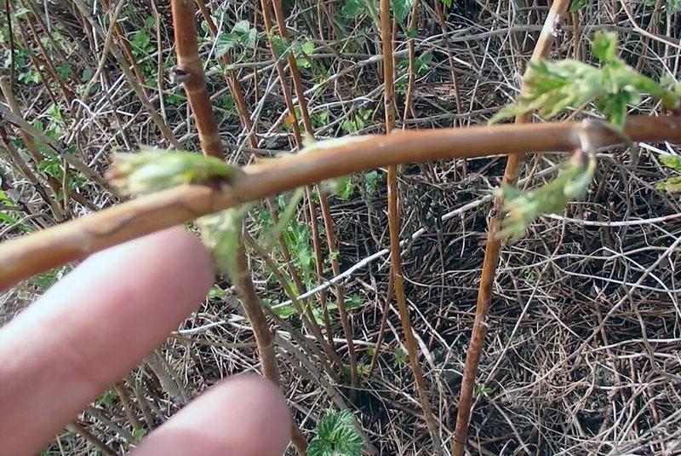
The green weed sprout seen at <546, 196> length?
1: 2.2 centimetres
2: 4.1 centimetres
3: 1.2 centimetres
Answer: 1: 2.2 centimetres
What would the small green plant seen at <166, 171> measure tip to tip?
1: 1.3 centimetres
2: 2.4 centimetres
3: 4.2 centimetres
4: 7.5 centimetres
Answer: 2: 2.4 centimetres
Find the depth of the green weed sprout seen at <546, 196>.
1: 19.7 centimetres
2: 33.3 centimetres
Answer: 1: 19.7 centimetres
